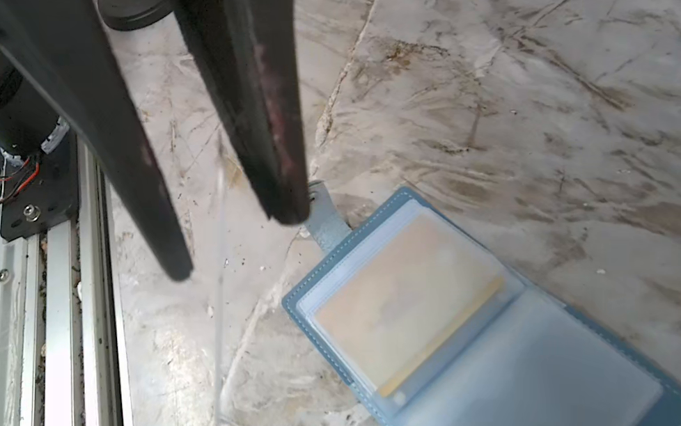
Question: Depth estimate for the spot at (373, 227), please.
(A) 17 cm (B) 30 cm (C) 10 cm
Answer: B

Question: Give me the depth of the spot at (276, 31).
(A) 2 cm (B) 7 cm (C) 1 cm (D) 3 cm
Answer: B

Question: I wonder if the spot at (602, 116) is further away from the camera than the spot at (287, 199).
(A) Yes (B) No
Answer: A

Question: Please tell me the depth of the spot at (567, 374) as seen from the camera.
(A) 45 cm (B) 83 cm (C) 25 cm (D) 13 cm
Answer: C

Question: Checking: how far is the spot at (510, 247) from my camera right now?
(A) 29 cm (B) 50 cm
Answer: A

